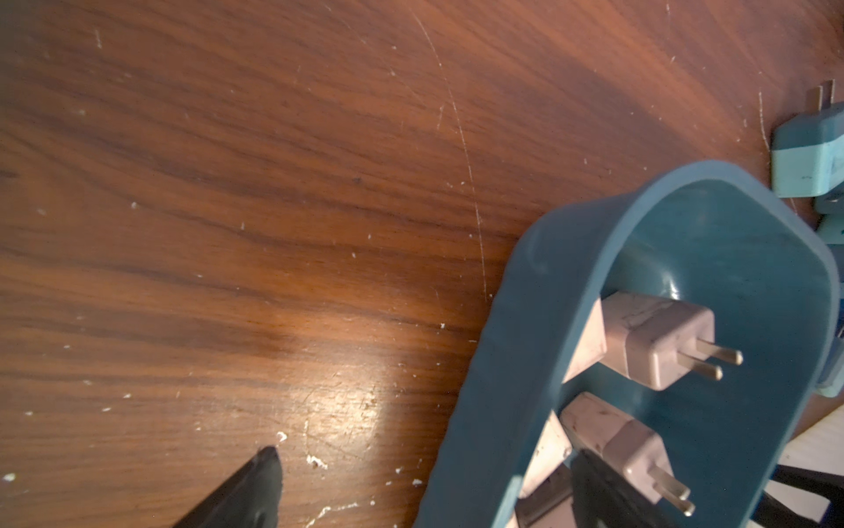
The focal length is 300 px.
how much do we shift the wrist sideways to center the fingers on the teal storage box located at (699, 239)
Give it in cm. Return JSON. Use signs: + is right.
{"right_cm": 13.6}
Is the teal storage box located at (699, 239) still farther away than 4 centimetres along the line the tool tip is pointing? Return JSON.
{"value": true}
